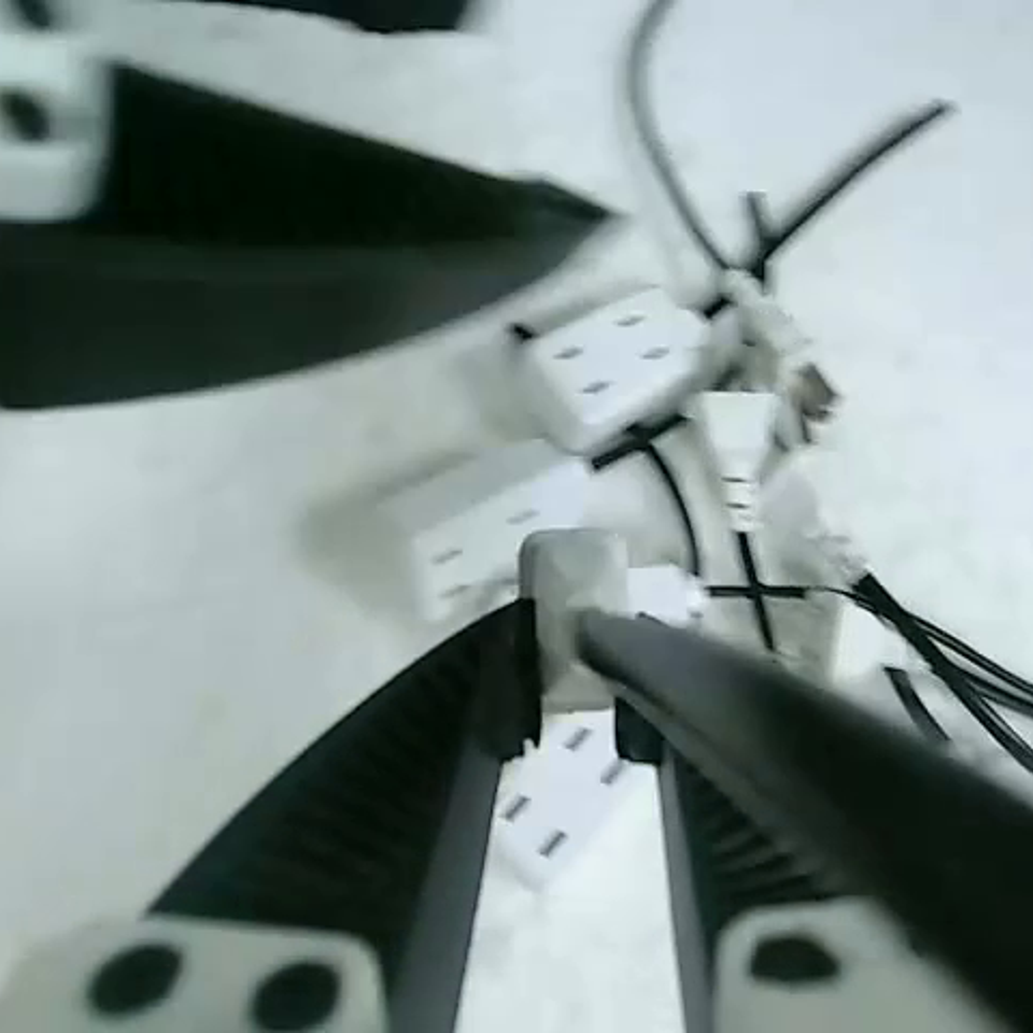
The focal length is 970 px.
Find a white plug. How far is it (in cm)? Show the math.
Location: (620, 364)
Edges: (591, 313), (643, 417)
Size in pixels = sqrt((643 - 591)**2 + (417 - 313)**2) = 116 px
True size ~ 3.2 cm
Distance from the camera = focal length * true size / size in pixels = 970 * 3.2 / 116 = 26.8 cm
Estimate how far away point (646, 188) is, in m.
0.32
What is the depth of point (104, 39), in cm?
29.5
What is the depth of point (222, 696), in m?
0.24
